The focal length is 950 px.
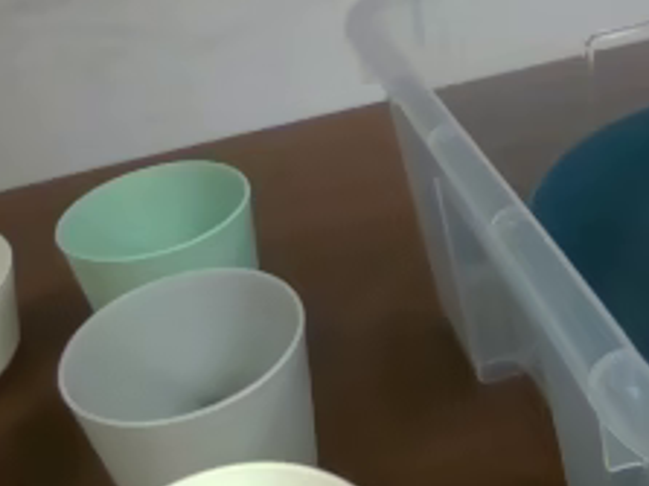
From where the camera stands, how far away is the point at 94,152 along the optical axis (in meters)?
0.624

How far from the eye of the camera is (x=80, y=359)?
295mm

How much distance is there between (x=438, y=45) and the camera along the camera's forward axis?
37.6cm

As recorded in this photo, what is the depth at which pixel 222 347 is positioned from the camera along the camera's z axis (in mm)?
329

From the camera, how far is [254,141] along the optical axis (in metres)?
0.613

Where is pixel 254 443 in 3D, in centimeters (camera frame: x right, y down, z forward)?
(-2.0, 5.7, 26.9)

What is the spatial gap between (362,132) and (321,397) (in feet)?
0.824

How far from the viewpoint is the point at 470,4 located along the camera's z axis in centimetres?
36.8

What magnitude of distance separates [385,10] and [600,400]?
0.235 meters

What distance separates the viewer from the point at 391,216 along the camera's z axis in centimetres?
49.7

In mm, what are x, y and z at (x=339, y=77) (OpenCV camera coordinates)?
(9, -109, 622)

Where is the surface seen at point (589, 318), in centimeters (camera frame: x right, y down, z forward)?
(4.8, 1.4, 17.3)

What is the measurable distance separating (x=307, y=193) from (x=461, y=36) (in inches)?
7.15

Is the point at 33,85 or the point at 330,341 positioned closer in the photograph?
the point at 330,341

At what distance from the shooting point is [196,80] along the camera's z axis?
61.0cm

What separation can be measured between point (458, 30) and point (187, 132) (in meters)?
0.290

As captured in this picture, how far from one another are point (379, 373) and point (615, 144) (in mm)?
129

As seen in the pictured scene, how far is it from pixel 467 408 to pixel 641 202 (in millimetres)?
103

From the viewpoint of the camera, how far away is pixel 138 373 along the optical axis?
318 millimetres
